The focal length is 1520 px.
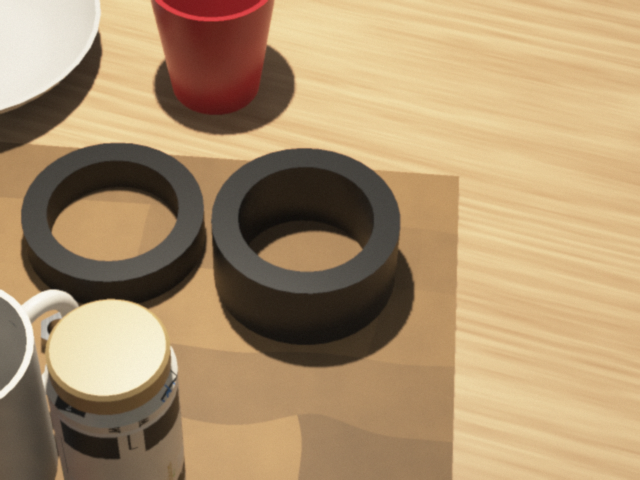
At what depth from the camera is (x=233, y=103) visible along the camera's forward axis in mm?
951

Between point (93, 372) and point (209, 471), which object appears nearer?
point (93, 372)

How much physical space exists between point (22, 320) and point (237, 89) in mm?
273

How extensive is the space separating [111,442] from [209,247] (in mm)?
214

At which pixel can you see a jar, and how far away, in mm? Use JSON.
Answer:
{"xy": [114, 394], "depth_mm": 675}

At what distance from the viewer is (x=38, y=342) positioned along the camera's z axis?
0.843m

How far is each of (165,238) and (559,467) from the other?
0.831ft

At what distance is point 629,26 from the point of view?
102.0 centimetres

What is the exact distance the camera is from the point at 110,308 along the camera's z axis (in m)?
0.704

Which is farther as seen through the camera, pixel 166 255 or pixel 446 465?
pixel 166 255

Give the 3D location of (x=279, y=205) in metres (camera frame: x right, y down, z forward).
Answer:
(-0.024, -0.020, 0.888)

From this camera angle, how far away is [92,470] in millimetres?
719

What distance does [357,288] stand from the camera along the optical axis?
2.688ft

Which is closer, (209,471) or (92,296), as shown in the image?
(209,471)

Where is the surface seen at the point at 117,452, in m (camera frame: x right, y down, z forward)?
(-0.094, 0.099, 0.704)

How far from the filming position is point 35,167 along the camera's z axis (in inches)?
36.39

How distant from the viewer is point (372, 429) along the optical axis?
0.813 metres

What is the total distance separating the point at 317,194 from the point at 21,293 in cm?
17.9
